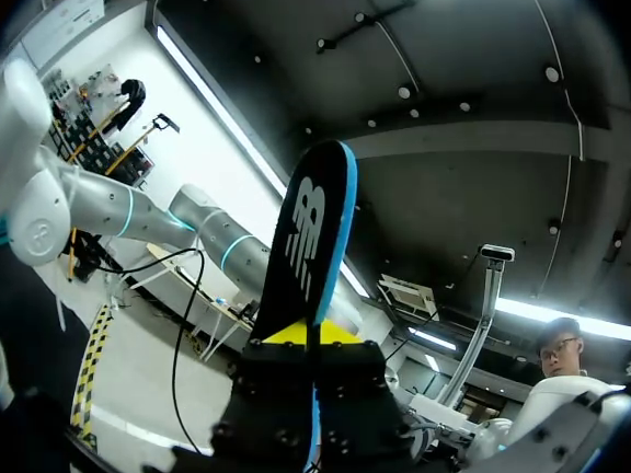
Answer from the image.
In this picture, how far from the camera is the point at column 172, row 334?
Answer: The camera is 92.8 in from the point at column 172, row 334.
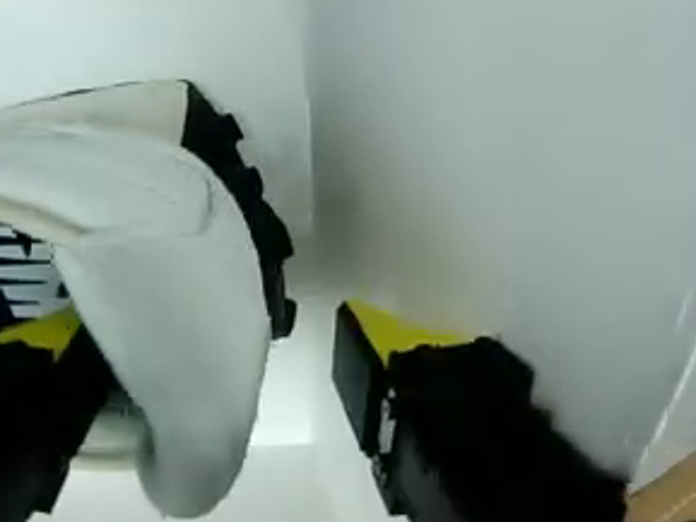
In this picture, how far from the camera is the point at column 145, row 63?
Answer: The camera is 5.5 in from the point at column 145, row 63.
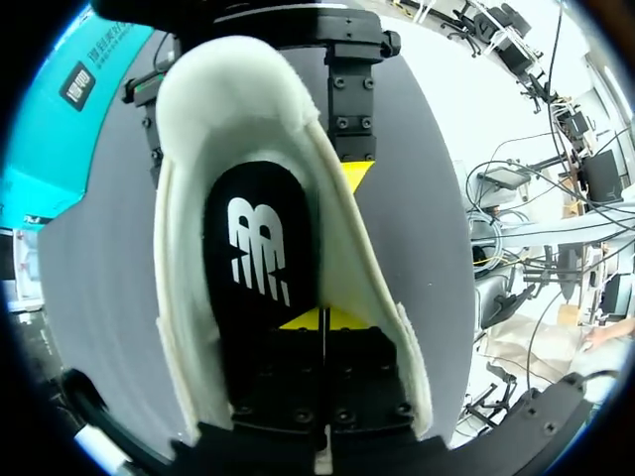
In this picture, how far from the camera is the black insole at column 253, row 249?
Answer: The camera is 4.4 in from the black insole at column 253, row 249.
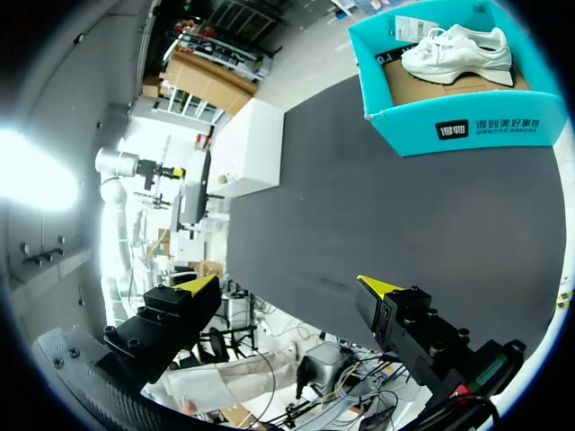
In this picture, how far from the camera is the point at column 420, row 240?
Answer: The camera is 11.1 in from the point at column 420, row 240.
